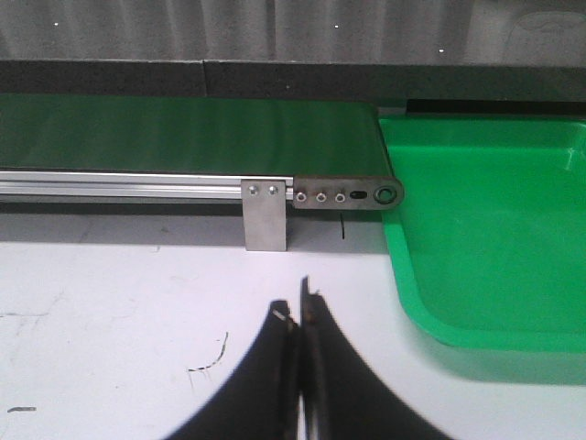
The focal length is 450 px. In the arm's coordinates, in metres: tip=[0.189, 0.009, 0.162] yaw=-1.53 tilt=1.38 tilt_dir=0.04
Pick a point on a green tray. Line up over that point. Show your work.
Green tray: pixel (494, 230)
Spot straight below the gripper: below the image
Gap right in the image ≈ 0.171 m
Gap up in the image ≈ 0.248 m
Image right, in the arm's axes = (cos(yaw), sin(yaw)) = (cos(-1.53), sin(-1.53)) = (0.041, -0.999)
Image up, in the arm's axes = (-sin(yaw), cos(yaw)) = (0.999, 0.041)
Move = gap right · image right + gap up · image up = 0.171 · (0.041, -0.999) + 0.248 · (0.999, 0.041) = (0.255, -0.161) m
Goal = tip + move = (0.189, 0.009) + (0.255, -0.161) = (0.444, -0.152) m
Length of the move = √(0.255² + (-0.161)²) = 0.302 m
Lined up before the move (within 0.02 m)? 0.302 ≥ 0.02, so no
